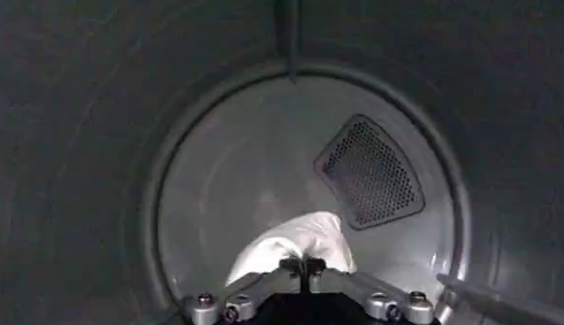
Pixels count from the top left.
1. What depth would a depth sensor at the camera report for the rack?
I don't see a rack.
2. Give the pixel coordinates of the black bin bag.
This image doesn't seem to have a black bin bag in it.
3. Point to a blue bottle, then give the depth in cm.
There isn't a blue bottle in this view.
